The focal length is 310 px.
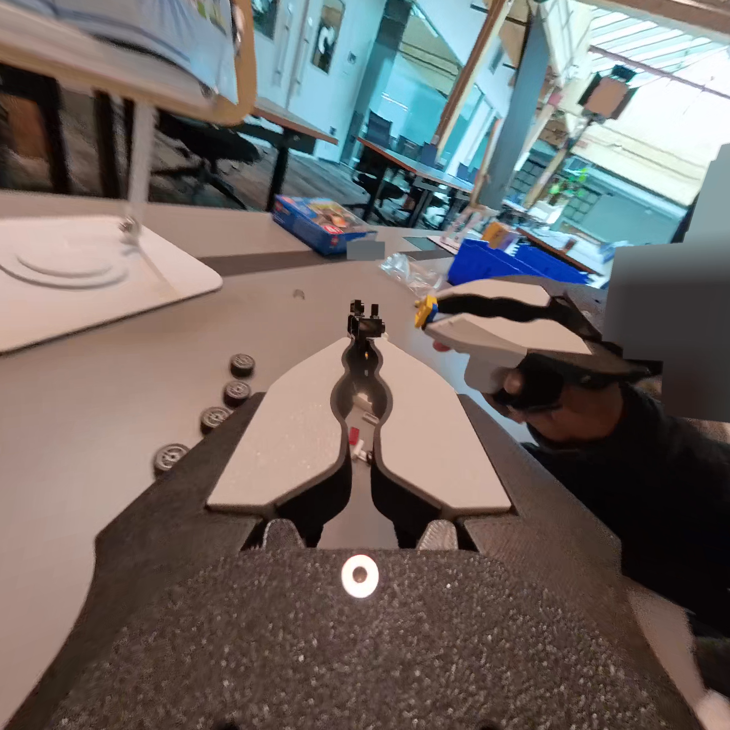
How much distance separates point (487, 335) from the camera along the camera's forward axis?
171 mm

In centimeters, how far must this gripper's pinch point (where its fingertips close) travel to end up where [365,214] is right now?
353.5

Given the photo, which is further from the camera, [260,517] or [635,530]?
[635,530]

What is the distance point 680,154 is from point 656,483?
22.019 ft

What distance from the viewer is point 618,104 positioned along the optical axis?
2.247m

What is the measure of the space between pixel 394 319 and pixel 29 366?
0.387m

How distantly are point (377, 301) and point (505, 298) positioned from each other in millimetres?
312

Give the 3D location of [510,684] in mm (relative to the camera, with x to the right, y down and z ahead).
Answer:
(19, 41, 39)

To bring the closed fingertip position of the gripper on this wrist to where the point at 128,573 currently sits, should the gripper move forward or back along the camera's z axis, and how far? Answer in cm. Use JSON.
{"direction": "back", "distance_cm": 9.1}

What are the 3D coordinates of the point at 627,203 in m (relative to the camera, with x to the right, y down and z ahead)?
(4.216, -2.582, 4.911)

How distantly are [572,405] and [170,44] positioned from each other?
386 millimetres

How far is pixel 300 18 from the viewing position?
159.91 inches

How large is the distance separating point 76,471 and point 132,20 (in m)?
0.284

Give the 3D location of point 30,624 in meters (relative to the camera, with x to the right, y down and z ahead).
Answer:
(-0.137, 0.107, 0.126)

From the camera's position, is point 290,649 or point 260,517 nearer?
point 290,649

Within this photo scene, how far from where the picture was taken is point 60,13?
0.181 meters

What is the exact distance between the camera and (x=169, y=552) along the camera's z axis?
55mm

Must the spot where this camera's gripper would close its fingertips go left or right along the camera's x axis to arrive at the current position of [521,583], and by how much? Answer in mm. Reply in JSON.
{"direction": "right", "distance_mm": 26}

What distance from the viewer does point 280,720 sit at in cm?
3.6

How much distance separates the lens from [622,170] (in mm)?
4834

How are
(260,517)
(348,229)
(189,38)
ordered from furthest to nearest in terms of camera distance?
1. (348,229)
2. (189,38)
3. (260,517)

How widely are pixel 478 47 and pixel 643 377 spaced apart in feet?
19.882

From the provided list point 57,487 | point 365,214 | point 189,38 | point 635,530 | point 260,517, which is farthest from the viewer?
point 365,214

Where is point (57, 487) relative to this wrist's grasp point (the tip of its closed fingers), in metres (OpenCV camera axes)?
(-0.161, 0.074, 0.018)

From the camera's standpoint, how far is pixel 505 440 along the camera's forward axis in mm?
80

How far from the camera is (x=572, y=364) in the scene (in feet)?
0.541

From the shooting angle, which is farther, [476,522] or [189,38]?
[189,38]
